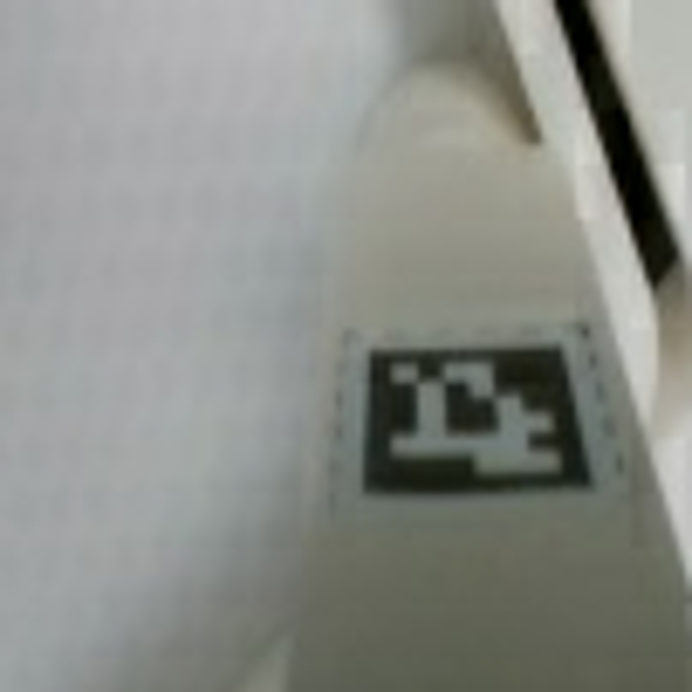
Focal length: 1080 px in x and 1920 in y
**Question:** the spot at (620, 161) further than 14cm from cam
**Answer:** yes

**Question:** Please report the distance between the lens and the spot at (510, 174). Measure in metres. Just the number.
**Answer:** 0.142

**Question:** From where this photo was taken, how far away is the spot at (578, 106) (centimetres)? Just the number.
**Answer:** 15.2

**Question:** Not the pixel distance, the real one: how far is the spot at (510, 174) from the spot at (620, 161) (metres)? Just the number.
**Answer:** 0.041

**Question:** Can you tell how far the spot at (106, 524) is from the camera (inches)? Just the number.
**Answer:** 7.6

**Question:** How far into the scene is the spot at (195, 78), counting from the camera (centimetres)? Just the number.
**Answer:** 17.8

